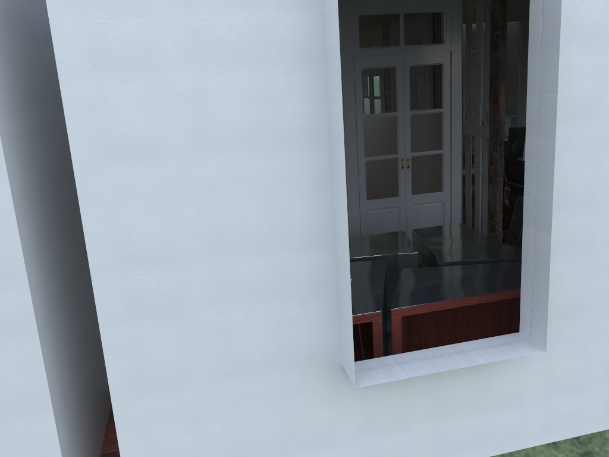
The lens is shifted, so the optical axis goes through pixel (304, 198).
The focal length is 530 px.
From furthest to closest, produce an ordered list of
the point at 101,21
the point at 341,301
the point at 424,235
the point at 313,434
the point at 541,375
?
the point at 424,235, the point at 541,375, the point at 313,434, the point at 341,301, the point at 101,21

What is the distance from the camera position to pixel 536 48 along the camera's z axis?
232 centimetres

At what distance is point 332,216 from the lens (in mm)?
2332

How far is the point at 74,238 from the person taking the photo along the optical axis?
297 centimetres

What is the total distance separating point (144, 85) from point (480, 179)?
4531 millimetres

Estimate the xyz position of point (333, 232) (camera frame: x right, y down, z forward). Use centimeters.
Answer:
(13, 15, 235)

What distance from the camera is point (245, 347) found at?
2369 millimetres

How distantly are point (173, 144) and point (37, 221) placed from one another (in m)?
0.75

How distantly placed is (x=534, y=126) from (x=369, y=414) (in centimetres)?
158

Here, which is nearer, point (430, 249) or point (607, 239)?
point (607, 239)

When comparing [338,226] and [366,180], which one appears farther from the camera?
[366,180]

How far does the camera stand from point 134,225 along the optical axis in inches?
84.6

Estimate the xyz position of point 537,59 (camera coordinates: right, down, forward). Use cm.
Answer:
(103, -61, 232)

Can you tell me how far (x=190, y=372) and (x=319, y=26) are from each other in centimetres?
159

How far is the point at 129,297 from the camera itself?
7.23 feet

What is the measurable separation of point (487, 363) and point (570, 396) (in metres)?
0.58

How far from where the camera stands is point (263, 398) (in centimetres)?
244

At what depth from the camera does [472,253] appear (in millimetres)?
3944

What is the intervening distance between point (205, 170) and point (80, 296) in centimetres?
133

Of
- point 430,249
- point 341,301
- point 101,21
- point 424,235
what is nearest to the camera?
point 101,21

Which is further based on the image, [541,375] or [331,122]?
[541,375]

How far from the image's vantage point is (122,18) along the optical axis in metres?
1.98

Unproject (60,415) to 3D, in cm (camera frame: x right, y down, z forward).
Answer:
(-108, 96, 234)
